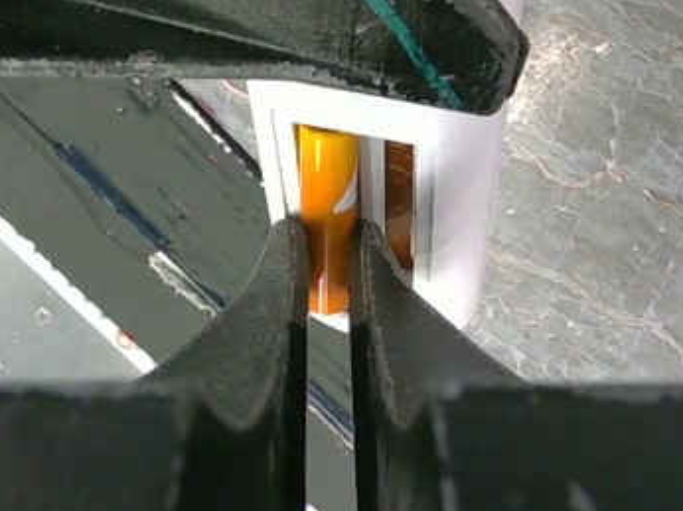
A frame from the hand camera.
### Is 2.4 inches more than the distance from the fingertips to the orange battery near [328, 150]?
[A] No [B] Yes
[B] Yes

